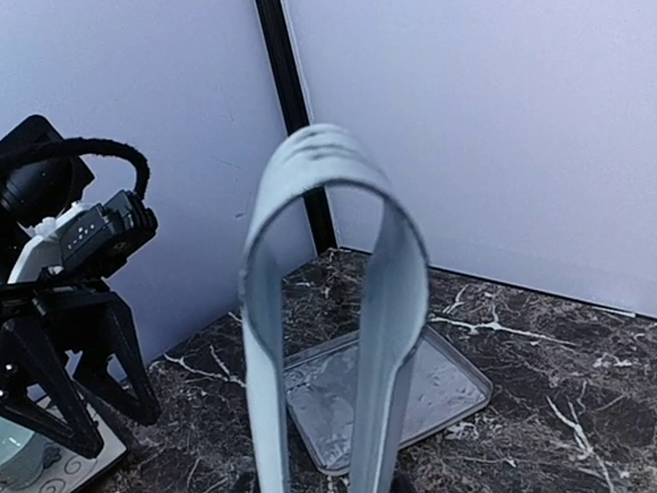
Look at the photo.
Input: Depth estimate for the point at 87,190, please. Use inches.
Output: 21.2 in
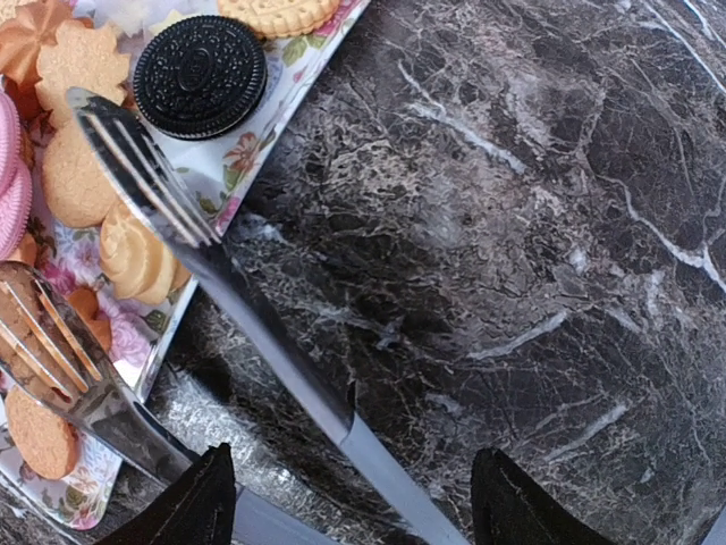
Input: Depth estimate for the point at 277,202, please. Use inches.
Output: 5.0 in
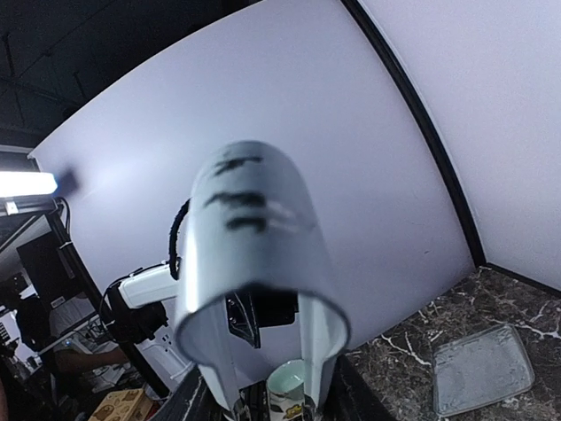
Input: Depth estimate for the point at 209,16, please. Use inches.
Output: 118.2 in
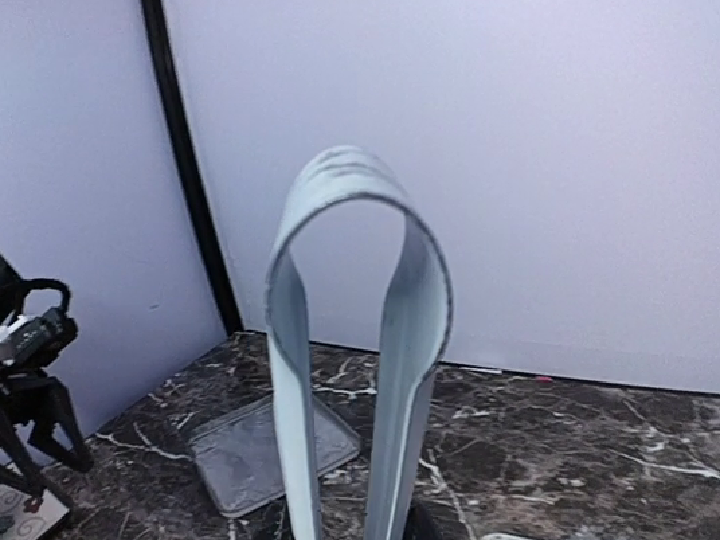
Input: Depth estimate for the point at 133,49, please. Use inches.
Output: 27.5 in
